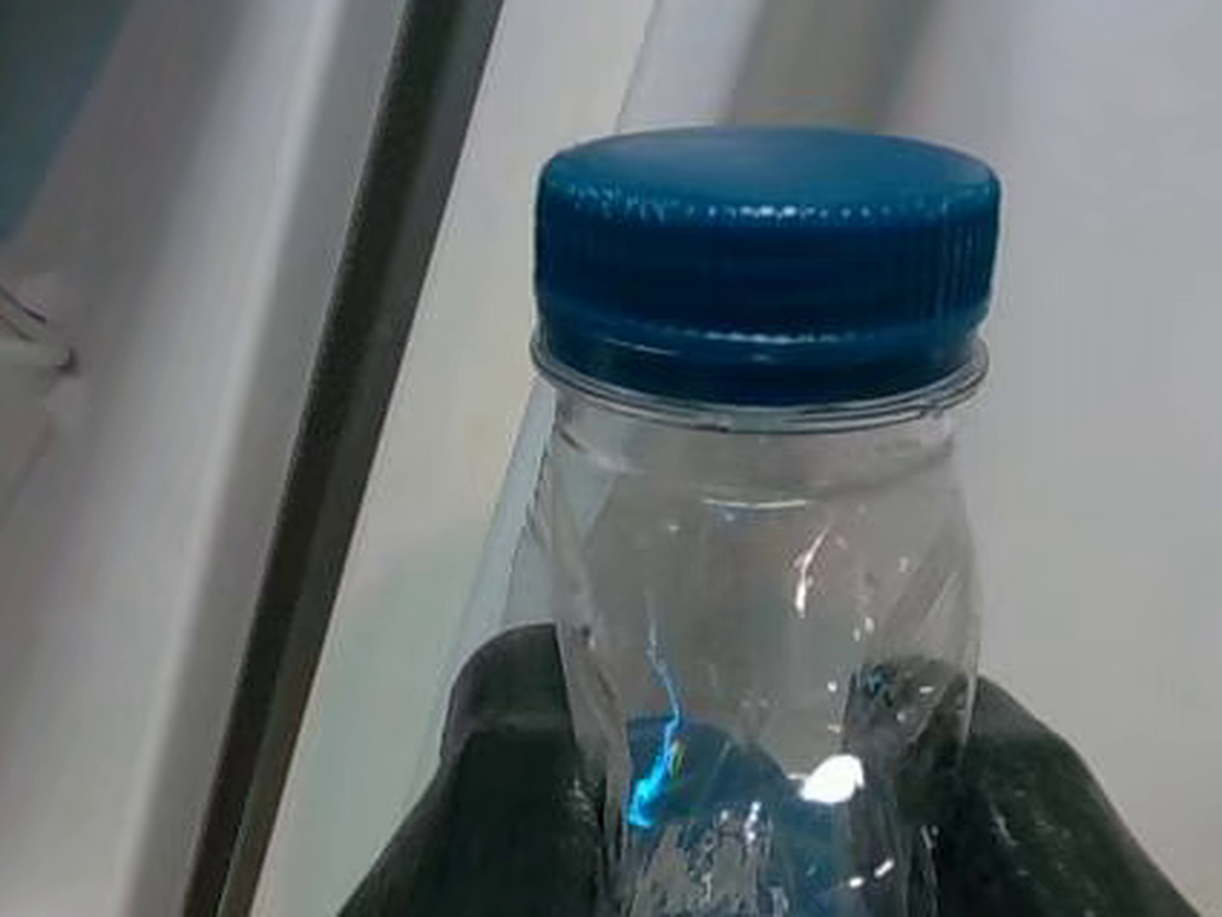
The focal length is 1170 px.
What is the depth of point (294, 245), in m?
0.232
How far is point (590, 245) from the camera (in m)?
0.067
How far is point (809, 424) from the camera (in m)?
0.071
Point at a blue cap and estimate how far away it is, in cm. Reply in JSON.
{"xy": [766, 228], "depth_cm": 6.3}
